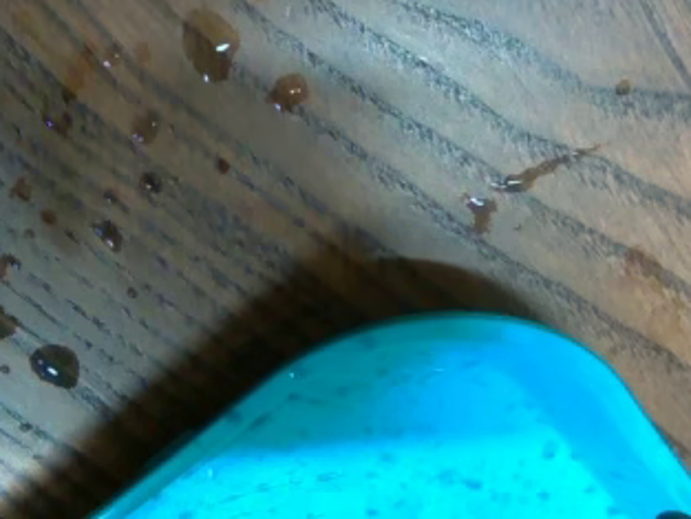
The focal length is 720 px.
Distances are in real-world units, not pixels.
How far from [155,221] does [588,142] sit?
0.081 meters

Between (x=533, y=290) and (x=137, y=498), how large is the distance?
8.8 centimetres

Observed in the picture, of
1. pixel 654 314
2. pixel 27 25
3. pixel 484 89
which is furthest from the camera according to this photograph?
pixel 654 314

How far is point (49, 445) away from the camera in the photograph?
136 millimetres

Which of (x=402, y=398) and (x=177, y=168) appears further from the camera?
(x=402, y=398)

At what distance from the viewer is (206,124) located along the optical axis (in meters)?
0.121

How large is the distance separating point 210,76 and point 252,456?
0.074m

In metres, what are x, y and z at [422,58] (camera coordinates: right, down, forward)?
(0.013, -0.034, 0.125)

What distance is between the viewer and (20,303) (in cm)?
12.4

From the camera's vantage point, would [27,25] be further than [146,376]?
No

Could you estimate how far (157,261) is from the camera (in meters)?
0.127

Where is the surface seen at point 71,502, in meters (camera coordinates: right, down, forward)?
(-0.056, 0.050, 0.141)

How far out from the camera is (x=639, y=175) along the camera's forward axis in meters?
0.142

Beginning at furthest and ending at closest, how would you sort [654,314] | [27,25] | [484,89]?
1. [654,314]
2. [484,89]
3. [27,25]

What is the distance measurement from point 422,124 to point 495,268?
1.29 inches

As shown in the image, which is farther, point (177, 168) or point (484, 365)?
point (484, 365)

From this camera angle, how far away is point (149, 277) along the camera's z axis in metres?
0.128

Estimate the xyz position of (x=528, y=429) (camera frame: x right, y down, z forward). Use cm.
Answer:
(3.9, 3.6, 15.4)

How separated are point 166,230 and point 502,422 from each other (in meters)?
0.080

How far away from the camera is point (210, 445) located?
0.423ft

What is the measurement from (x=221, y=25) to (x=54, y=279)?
0.173 feet

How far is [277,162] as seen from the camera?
126 mm

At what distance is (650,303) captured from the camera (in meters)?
0.154
